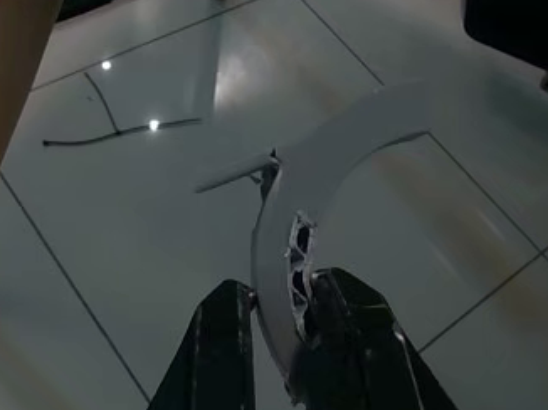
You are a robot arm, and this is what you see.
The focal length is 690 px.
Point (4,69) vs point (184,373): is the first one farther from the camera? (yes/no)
Yes.
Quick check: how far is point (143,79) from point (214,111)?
About 117 mm.
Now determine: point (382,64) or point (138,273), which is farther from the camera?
Point (382,64).
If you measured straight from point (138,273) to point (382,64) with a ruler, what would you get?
About 556 mm.
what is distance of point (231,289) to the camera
About 102 mm.
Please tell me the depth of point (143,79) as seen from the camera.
About 1011 mm.
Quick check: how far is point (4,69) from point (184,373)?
About 399 mm.
